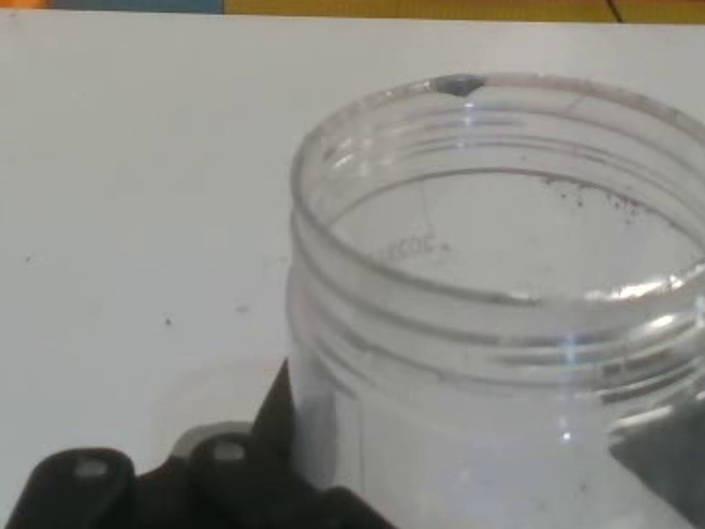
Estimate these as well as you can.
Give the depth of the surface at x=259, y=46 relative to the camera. 62.2 centimeters
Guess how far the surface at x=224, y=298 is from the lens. 44.6 centimeters
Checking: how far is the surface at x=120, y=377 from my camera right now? 40.7 centimeters
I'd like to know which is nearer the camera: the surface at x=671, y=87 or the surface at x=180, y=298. The surface at x=180, y=298
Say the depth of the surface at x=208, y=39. 62.7 centimeters
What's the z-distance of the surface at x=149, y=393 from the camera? 40.1 centimeters
